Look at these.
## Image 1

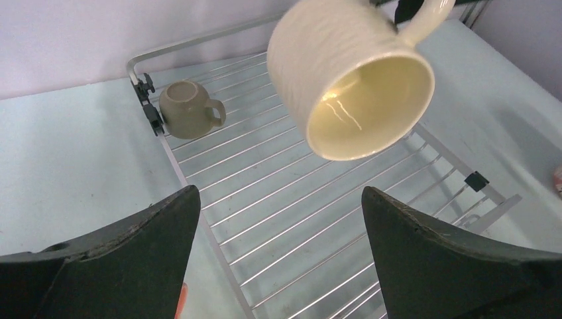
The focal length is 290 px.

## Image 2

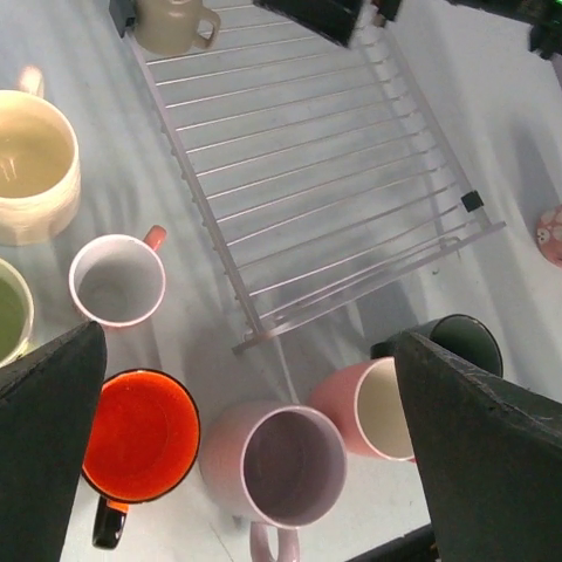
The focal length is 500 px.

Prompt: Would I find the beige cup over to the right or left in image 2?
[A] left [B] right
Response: A

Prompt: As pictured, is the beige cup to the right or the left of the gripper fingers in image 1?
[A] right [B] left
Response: B

